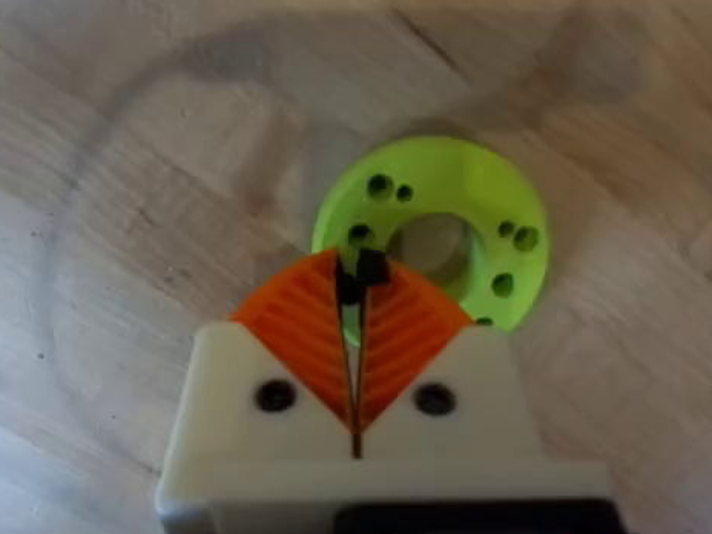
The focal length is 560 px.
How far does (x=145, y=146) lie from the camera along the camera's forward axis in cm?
20.3

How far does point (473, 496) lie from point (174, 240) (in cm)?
15.0

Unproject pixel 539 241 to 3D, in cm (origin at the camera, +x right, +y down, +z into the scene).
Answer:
(6.7, -0.9, 20.8)

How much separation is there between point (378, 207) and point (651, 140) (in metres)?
0.112

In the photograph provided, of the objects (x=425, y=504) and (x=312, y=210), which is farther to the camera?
(x=312, y=210)

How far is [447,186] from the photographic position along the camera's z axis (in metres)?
0.200

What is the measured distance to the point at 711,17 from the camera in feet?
0.701

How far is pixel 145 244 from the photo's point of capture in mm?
212

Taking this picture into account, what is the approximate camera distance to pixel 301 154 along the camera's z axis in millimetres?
210

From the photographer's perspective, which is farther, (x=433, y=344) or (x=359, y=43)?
(x=359, y=43)

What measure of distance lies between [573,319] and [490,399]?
11.8 cm

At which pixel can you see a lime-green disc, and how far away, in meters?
(431, 241), 0.220 meters

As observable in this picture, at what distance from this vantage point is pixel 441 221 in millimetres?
218

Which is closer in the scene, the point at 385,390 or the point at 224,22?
the point at 385,390

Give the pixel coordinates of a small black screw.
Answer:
[362,272]

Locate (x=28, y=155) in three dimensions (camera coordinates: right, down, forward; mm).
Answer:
(-118, -40, 200)

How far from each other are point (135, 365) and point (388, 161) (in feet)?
0.424

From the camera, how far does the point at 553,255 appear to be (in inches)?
9.12

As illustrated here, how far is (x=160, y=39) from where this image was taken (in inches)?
7.66
